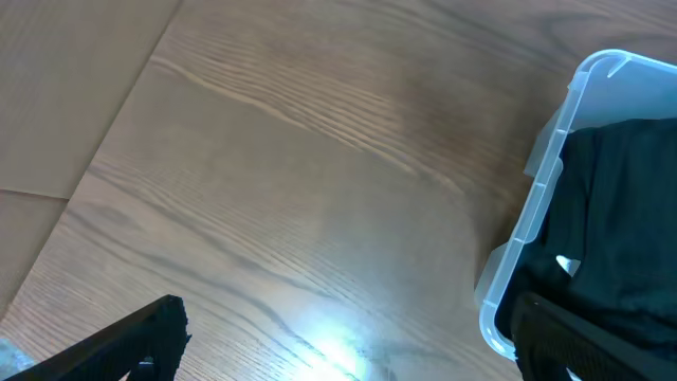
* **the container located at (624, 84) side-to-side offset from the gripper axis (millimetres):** 268 to the right
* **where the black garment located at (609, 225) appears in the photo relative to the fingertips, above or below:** above
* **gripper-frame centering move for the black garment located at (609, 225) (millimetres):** 267 to the right; 107 down
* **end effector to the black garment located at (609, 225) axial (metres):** 0.22
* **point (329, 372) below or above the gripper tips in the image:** below
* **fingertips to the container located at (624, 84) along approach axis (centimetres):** 26
